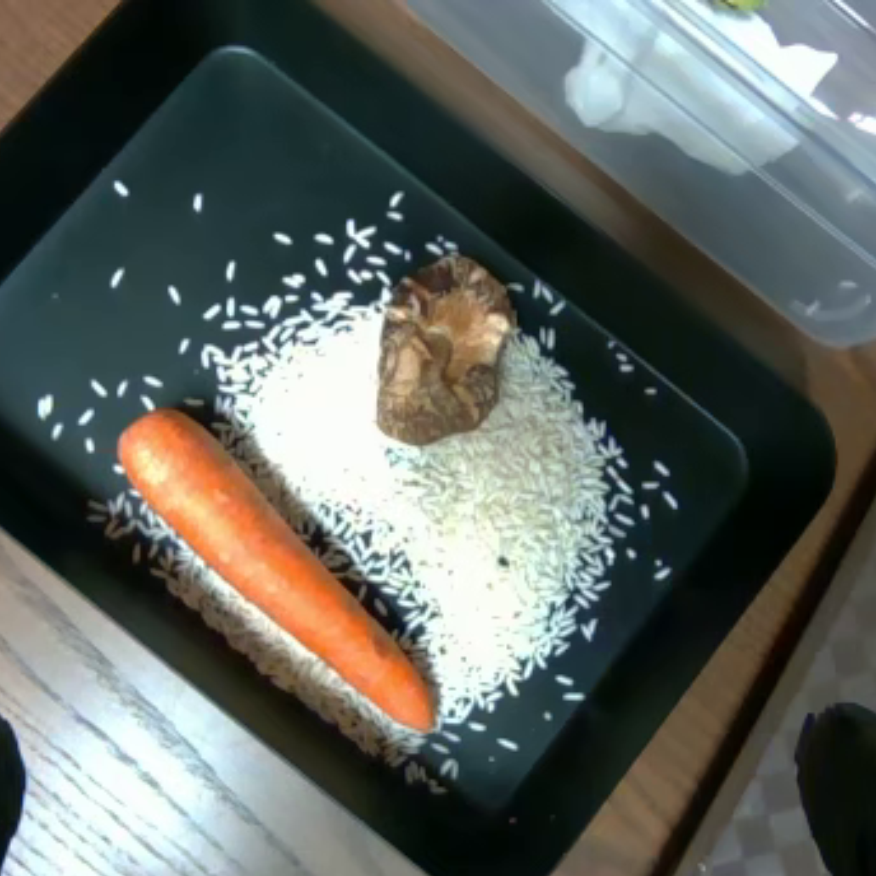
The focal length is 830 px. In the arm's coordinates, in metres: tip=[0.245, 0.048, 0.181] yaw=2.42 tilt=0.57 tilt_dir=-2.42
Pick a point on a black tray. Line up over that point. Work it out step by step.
Black tray: pixel (222, 100)
Where the gripper would land: (366, 621)
Error right in the image ~ -0.054 m
Error up in the image ~ 0.183 m
Image right, in the arm's axes = (cos(yaw), sin(yaw)) = (cos(2.42), sin(2.42)) = (-0.751, 0.661)
Image up, in the arm's axes = (-sin(yaw), cos(yaw)) = (-0.661, -0.751)
Move = error right * image right + error up * image up = -0.054 * (-0.751, 0.661) + 0.183 * (-0.661, -0.751) = (-0.080, -0.173) m
New position = tip + move = (0.245, 0.048) + (-0.080, -0.173) = (0.165, -0.125) m
Length of the move = sqrt((-0.080)**2 + (-0.173)**2) = 0.191 m
Lined up before the move (within 0.02 m)? 0.191 >= 0.02, so no
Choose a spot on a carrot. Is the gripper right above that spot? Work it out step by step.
Carrot: pixel (189, 480)
Where the gripper would land: (366, 621)
Error right in the image ~ -0.055 m
Error up in the image ~ 0.043 m
Image right, in the arm's axes = (cos(yaw), sin(yaw)) = (cos(2.42), sin(2.42)) = (-0.751, 0.661)
Image up, in the arm's axes = (-sin(yaw), cos(yaw)) = (-0.661, -0.751)
Move = error right * image right + error up * image up = -0.055 * (-0.751, 0.661) + 0.043 * (-0.661, -0.751) = (0.013, -0.069) m
New position = tip + move = (0.245, 0.048) + (0.013, -0.069) = (0.258, -0.021) m
Length of the move = sqrt(0.013**2 + (-0.069)**2) = 0.070 m
Lined up (within 0.02 m)? 0.070 >= 0.02, so no
